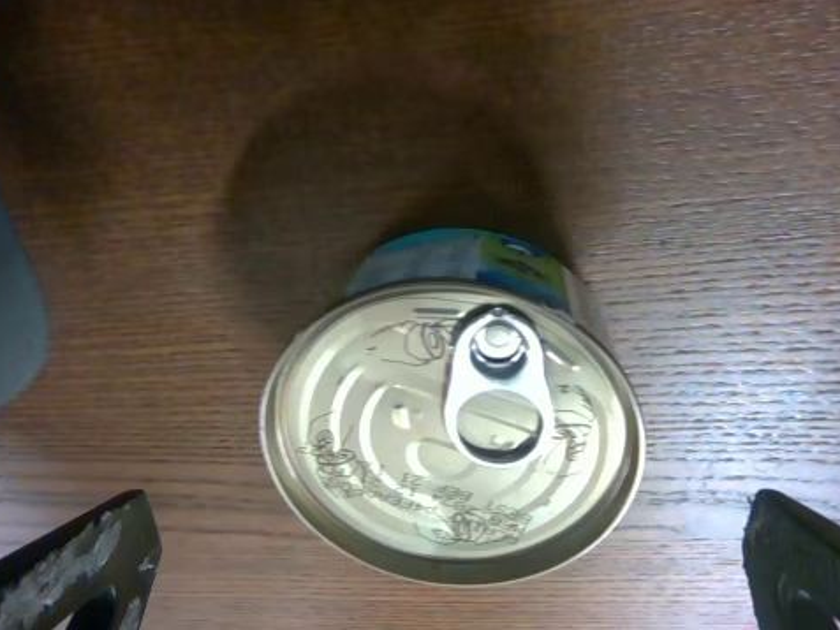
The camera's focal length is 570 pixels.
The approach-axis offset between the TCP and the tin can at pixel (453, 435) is 21 mm.
